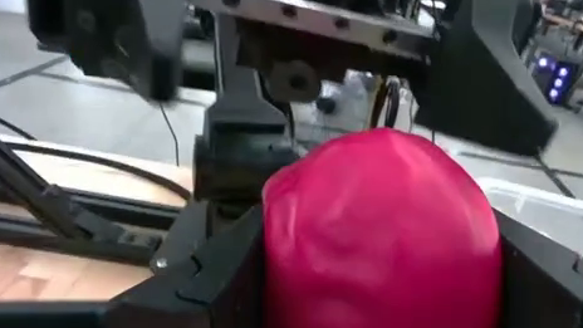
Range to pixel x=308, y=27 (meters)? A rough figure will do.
0.15 m.
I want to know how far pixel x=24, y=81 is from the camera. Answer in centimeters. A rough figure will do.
265 cm.
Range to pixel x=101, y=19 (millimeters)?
124 mm.
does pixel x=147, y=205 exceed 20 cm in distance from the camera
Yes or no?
Yes.
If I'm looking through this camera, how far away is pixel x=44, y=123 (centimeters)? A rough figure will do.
224 cm.
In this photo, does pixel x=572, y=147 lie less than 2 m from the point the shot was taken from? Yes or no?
No.
